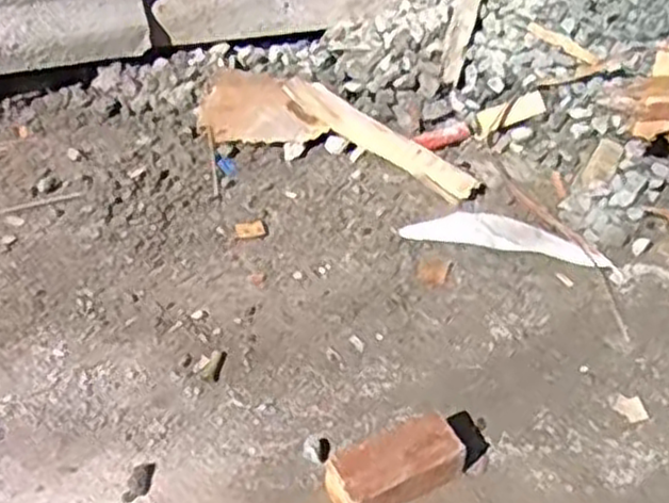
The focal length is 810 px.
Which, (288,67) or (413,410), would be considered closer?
(413,410)

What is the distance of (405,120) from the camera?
1.04 m

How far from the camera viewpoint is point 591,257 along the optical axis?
886mm

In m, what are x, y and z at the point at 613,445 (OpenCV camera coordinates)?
(0.243, 0.170, 0.715)

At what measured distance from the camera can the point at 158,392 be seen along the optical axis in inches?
28.60

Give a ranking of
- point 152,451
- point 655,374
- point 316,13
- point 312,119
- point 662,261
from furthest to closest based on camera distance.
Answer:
point 316,13, point 312,119, point 662,261, point 655,374, point 152,451

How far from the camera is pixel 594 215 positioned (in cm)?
92.8

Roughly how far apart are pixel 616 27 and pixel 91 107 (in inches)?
27.37

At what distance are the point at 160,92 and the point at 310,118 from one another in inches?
8.11

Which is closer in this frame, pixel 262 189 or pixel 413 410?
pixel 413 410

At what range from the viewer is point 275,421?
2.339ft

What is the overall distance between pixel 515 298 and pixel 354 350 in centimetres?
18.5

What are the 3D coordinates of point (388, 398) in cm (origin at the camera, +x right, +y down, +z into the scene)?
(4.9, 13.2, 73.8)

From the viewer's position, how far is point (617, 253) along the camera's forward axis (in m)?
0.90

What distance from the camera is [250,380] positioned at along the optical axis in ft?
2.45

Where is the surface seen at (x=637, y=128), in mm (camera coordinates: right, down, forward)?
(340, -138, 904)

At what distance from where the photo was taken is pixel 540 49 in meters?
1.06

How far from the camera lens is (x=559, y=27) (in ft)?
3.50

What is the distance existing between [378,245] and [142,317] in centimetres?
26.5

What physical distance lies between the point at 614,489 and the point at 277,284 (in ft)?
1.21

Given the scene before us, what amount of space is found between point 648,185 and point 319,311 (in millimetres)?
431

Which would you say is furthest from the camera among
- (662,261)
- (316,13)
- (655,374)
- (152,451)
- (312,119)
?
(316,13)
